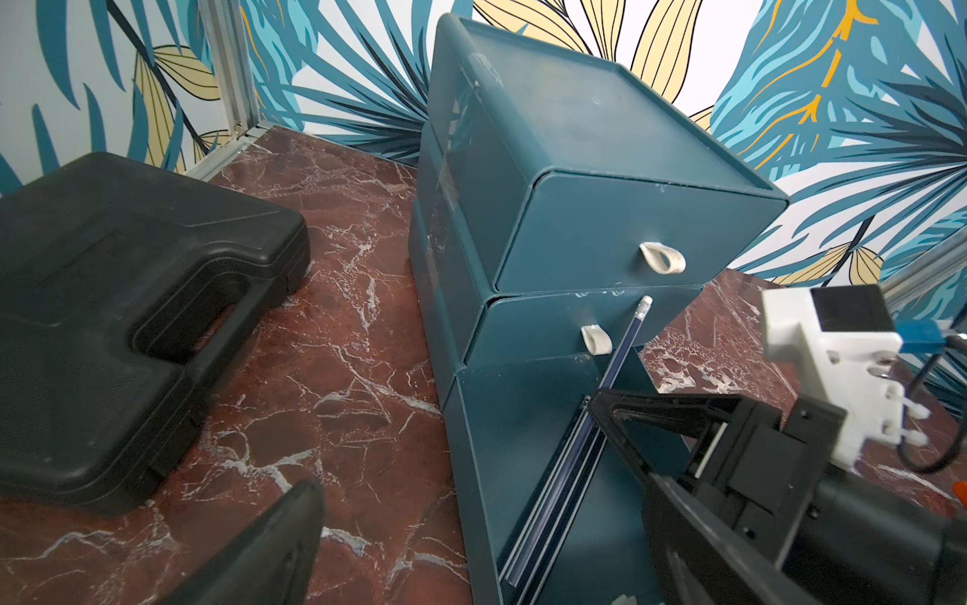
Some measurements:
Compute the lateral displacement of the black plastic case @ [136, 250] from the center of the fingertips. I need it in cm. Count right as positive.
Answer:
-25.0
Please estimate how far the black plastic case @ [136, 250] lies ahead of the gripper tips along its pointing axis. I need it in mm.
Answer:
171
